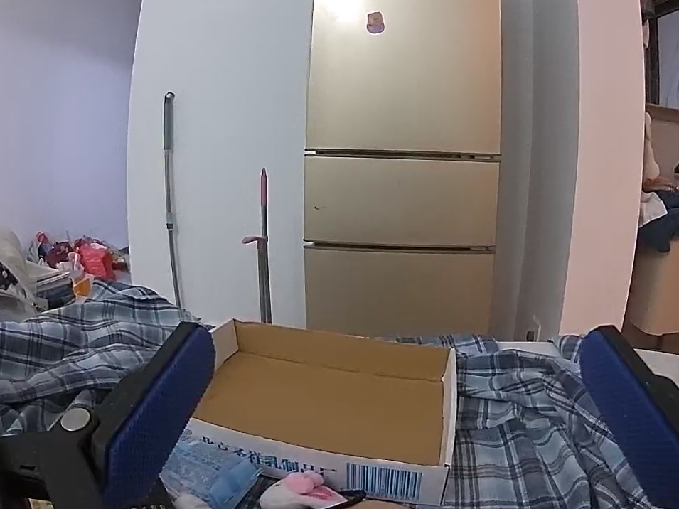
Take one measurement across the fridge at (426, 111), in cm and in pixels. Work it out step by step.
Actual size ≈ 51.1 cm
Opposite edges: (307, 107), (499, 115)
Size in pixels = √((499 − 307)² + (115 − 107)²) = 192 px
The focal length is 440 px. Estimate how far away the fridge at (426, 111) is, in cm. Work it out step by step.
Depth = focal length × actual size ÷ size in pixels = 440 × 51.1 ÷ 192 = 117.1 cm
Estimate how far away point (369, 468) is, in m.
0.239
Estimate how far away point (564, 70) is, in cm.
130.2
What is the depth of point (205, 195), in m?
1.661
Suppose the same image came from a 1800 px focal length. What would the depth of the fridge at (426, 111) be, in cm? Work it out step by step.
Depth = focal length × actual size ÷ size in pixels = 1800 × 51.1 ÷ 192 = 479.1 cm
